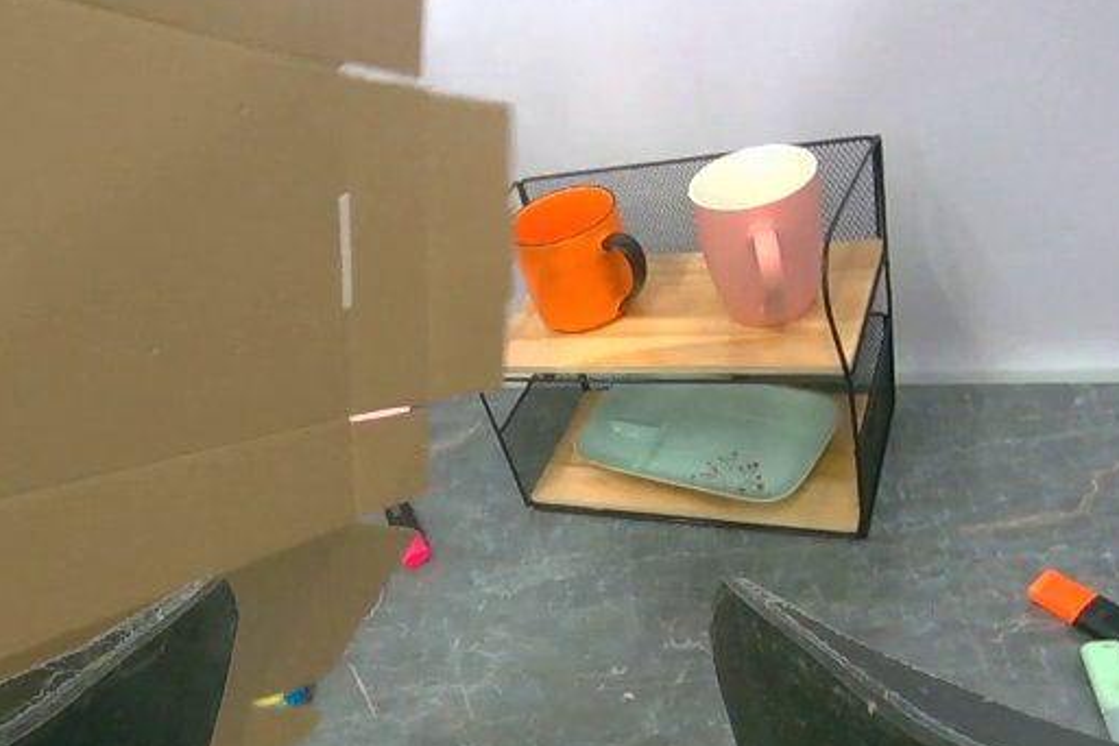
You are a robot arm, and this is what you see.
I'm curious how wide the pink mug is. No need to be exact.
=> That'd be about 77mm.
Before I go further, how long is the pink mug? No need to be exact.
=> 119mm end to end.
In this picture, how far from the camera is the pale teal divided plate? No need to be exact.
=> Its depth is about 742mm.
